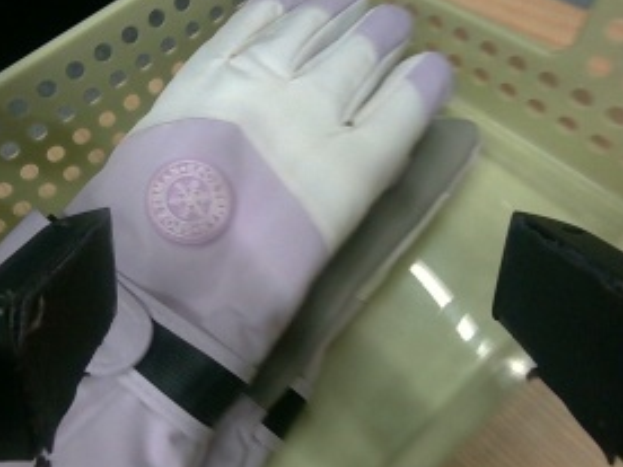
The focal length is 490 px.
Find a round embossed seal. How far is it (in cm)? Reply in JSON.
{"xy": [188, 188], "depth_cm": 16.7}
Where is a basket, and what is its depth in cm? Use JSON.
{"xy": [608, 154], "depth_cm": 20.0}
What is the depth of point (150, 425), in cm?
13.6
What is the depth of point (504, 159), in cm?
22.8
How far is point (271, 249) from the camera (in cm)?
15.9
